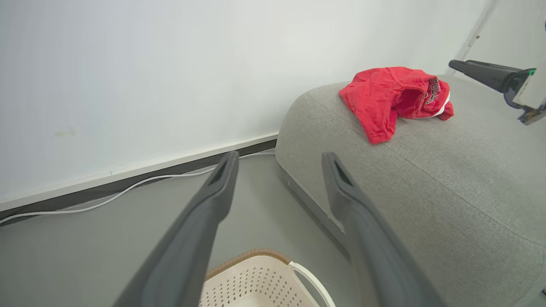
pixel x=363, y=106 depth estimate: 0.363 m
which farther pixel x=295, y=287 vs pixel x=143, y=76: pixel x=143, y=76
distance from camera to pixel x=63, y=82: 0.323 m
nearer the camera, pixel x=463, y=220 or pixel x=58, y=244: pixel x=463, y=220
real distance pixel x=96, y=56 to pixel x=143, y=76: 0.076 m
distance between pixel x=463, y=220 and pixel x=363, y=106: 0.220 m
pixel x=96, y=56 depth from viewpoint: 0.331 m
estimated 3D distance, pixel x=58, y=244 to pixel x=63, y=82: 0.302 m
